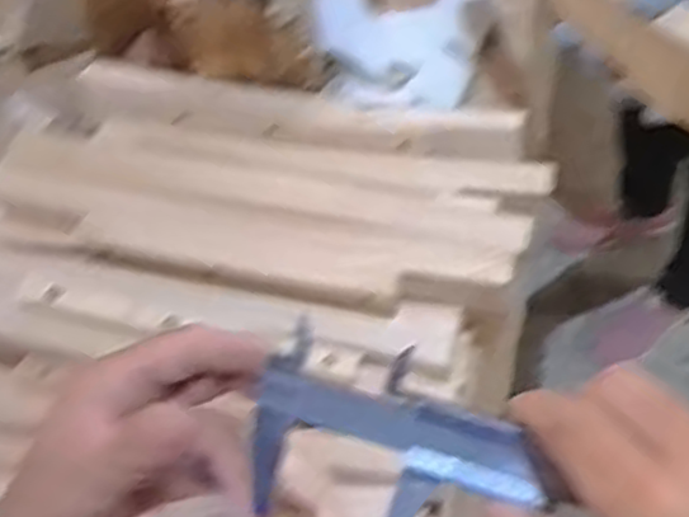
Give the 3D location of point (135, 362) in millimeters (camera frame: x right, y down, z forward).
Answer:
(-75, 39, 332)

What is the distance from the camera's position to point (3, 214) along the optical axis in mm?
692

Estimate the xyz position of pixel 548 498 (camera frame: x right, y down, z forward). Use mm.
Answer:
(69, 81, 279)

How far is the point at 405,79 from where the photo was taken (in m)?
0.808

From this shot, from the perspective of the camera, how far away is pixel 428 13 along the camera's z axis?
2.709 ft

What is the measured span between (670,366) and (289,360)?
51.34 inches

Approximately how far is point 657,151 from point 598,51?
895mm

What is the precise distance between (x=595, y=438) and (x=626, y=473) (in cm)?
1.5

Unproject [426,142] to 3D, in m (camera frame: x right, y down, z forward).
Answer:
(0.071, -0.095, 0.725)

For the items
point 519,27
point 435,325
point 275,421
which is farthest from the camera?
point 519,27

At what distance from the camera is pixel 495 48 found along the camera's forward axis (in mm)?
814

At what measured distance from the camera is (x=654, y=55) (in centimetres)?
52.2

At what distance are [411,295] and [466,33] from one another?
1.098ft

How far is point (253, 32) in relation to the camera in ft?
2.447

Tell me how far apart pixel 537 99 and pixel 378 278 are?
35.4cm

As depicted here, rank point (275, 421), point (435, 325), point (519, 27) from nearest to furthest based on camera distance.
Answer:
1. point (275, 421)
2. point (435, 325)
3. point (519, 27)

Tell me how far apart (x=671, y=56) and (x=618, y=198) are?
1.030 m

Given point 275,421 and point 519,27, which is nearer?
point 275,421

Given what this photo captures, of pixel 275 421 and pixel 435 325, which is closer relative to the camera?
pixel 275 421

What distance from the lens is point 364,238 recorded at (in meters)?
0.607

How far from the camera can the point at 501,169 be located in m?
0.710

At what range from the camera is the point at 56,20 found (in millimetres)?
841
